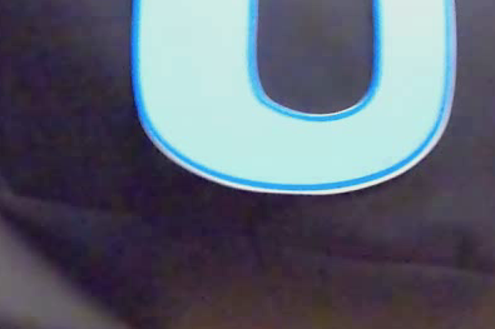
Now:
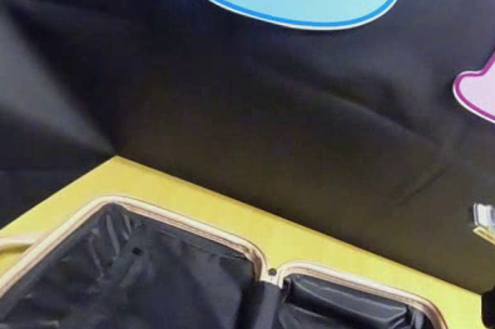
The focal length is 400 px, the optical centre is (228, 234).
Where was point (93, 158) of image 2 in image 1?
out of view
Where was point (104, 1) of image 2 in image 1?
[95, 193]
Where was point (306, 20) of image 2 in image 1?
[346, 179]
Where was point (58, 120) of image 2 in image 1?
[89, 328]
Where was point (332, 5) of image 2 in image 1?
[372, 147]
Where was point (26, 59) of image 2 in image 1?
[34, 264]
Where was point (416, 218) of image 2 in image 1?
out of view
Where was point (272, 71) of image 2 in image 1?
[322, 248]
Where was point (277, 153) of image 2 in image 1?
out of view
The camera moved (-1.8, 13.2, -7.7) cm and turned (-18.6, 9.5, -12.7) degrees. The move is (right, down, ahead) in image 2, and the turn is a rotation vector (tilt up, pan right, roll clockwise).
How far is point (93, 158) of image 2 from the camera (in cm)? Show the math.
Same point in image 1: out of view, so can't triangulate
Estimated depth ≈ 65.6 cm
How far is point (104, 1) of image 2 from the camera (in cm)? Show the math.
Same point in image 1: (95, 193)
Lens distortion: too large to triangulate
Estimated depth ≈ 42.1 cm
